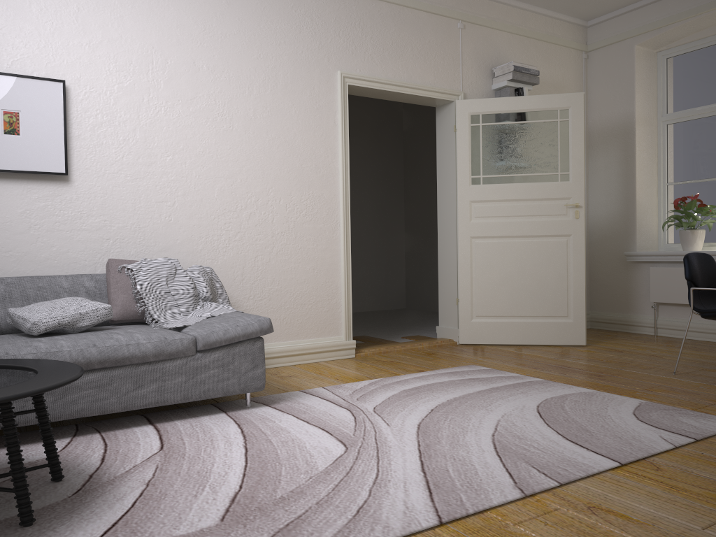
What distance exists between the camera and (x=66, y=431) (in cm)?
295

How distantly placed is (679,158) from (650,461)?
455cm

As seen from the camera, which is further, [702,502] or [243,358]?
[243,358]

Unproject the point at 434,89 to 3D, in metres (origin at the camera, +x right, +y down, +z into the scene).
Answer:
(0.45, -1.55, 5.37)

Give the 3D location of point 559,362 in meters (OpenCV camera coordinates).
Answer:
(1.32, 0.69, 4.61)

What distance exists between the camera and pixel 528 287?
17.7 ft

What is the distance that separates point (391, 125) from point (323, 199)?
472cm

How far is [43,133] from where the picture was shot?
3701 mm

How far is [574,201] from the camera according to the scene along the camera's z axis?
5.30 meters

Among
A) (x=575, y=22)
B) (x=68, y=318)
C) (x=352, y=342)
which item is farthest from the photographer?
(x=575, y=22)

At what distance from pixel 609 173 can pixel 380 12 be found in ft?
9.45

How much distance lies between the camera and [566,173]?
531 centimetres

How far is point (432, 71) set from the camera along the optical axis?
5.39 m

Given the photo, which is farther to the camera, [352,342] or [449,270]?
[449,270]

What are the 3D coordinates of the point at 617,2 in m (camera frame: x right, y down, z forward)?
(2.25, -2.56, 5.95)

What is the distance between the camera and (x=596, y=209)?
21.2ft

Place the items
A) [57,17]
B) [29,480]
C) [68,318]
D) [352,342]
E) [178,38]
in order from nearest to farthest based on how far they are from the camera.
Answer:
[29,480] < [68,318] < [57,17] < [178,38] < [352,342]

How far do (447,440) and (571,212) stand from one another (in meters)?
3.17

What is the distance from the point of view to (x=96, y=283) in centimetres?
364

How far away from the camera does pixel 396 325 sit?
284 inches

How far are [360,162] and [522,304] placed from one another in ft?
14.0

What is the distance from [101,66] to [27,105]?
53cm

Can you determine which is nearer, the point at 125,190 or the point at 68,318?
the point at 68,318
